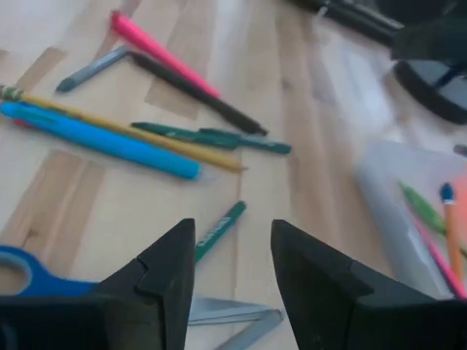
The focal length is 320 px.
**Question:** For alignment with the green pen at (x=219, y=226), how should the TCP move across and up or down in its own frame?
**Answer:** Left by 0.1 centimetres, then down by 4.7 centimetres

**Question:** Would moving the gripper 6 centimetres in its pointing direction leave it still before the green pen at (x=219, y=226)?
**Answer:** Yes

